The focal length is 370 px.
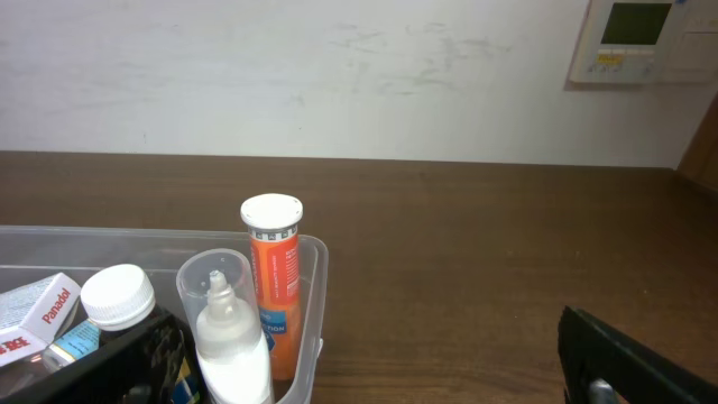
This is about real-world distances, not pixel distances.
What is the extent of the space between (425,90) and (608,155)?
0.340m

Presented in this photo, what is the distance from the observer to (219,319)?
0.499 feet

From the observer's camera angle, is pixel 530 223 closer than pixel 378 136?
Yes

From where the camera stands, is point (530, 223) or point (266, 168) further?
point (266, 168)

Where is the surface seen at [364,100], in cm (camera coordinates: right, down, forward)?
(1.3, -15.8, 57.3)

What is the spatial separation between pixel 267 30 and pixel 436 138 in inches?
12.16

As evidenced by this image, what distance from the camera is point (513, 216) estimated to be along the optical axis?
0.479 metres

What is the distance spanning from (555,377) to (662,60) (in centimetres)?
50.9

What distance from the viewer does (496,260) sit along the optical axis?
0.396 metres

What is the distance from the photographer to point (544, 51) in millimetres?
529

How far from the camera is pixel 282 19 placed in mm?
515

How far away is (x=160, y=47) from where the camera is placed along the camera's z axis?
537 millimetres

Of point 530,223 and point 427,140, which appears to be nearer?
point 530,223

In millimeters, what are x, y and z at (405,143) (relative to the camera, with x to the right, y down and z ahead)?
(83, -96, 609)

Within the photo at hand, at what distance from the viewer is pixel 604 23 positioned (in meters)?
0.495

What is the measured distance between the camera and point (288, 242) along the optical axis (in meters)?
0.205

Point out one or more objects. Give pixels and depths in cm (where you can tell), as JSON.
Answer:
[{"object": "orange tube", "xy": [273, 279], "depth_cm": 21.3}, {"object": "clear bottle", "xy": [231, 336]}]

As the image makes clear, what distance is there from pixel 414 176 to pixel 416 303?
0.901ft
